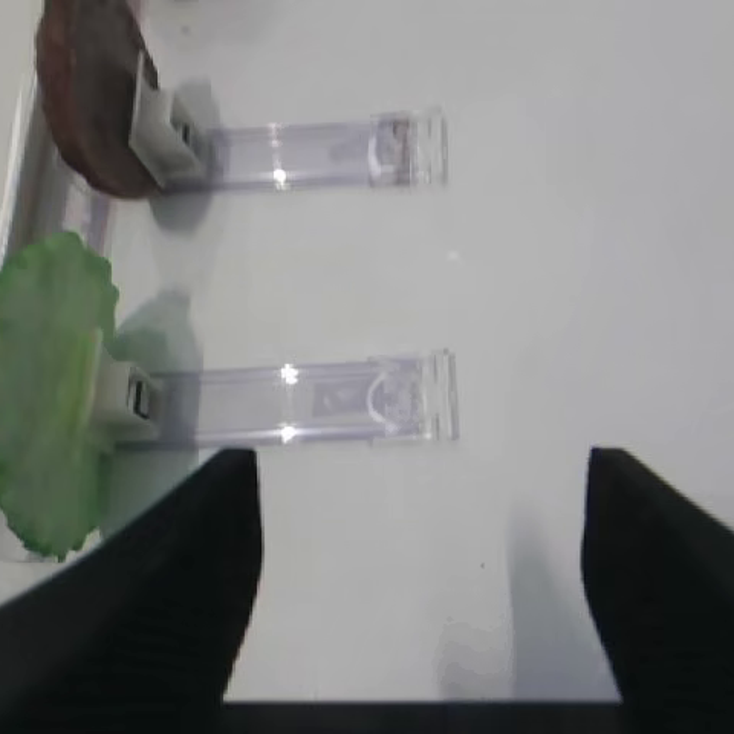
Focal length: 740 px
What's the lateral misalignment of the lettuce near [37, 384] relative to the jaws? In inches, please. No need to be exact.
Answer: Left: 5 in
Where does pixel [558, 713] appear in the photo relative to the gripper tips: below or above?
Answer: Below
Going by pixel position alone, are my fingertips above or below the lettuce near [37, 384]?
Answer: Below
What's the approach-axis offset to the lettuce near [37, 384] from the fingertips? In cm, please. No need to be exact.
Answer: Approximately 13 cm
